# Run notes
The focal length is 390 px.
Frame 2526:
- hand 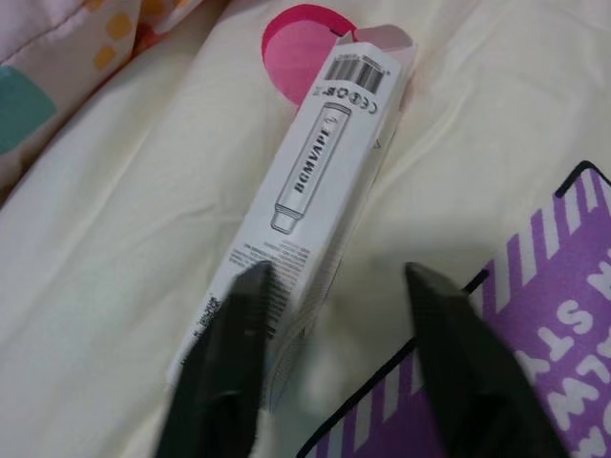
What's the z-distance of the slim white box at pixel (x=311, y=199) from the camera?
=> 116 millimetres
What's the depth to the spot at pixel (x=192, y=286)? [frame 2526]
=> 128 millimetres
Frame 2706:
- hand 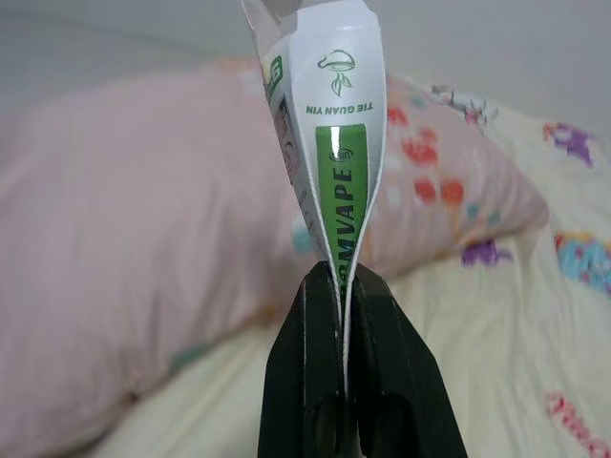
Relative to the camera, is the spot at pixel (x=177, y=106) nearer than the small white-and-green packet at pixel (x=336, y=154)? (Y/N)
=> N
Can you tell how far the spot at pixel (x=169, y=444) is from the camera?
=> 278 millimetres
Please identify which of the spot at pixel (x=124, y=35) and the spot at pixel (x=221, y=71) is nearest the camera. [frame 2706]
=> the spot at pixel (x=221, y=71)
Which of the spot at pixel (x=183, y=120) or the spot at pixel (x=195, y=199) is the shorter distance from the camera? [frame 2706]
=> the spot at pixel (x=195, y=199)
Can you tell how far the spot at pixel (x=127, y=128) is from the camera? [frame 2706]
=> 351 millimetres
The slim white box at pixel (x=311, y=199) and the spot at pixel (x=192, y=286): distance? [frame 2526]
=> 50 millimetres
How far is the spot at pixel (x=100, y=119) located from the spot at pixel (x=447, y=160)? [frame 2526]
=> 130 millimetres
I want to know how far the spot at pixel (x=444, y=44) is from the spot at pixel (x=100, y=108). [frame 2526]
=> 139 millimetres
